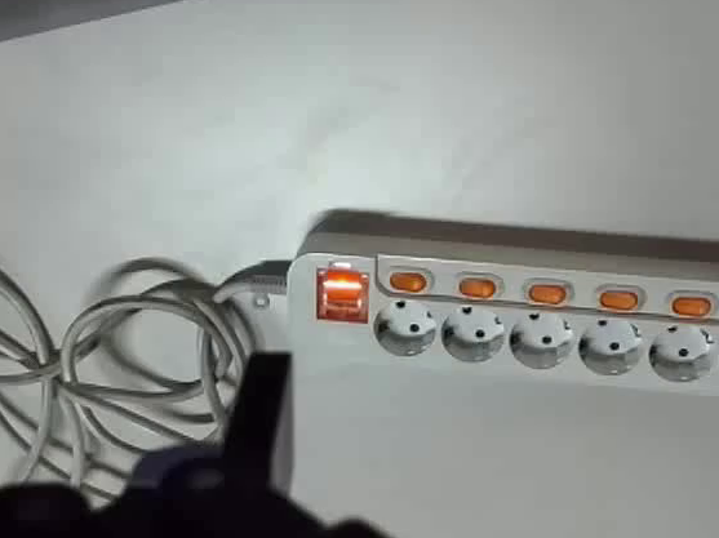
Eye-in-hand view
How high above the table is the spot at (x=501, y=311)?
It's 1.5 inches up.

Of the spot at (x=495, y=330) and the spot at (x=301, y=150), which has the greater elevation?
The spot at (x=495, y=330) is higher.

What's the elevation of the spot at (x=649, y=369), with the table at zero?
It's 1.4 inches up.

